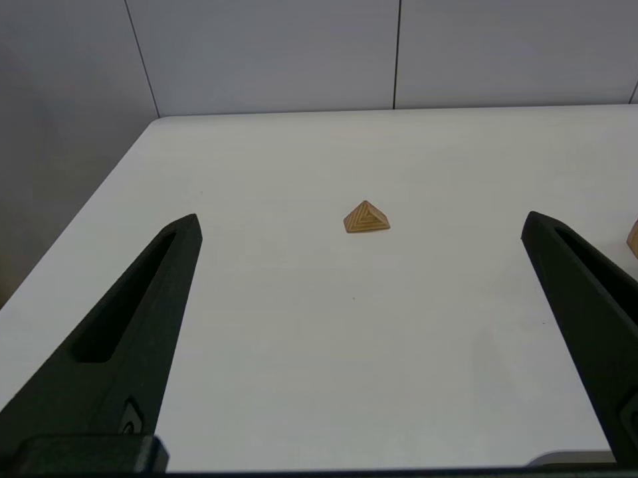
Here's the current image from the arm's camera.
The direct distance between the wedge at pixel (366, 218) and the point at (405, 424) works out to 9 inches.
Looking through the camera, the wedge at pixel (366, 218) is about 18 inches away.
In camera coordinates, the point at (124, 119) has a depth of 29 inches.
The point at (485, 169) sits 22 inches from the camera.
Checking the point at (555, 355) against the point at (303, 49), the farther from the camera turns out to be the point at (303, 49).
